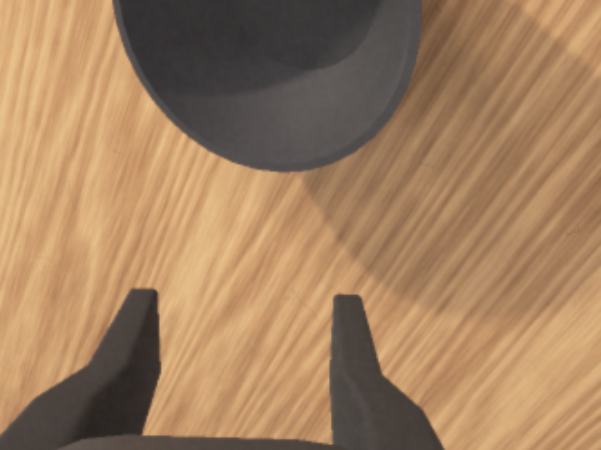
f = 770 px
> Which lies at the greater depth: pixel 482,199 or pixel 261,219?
pixel 261,219
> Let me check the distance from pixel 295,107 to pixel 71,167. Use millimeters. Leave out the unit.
129
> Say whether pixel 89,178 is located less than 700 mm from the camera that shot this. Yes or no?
yes
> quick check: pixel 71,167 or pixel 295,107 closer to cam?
pixel 295,107
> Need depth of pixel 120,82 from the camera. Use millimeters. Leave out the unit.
309
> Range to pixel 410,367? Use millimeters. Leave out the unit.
311
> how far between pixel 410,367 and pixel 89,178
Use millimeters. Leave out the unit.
161
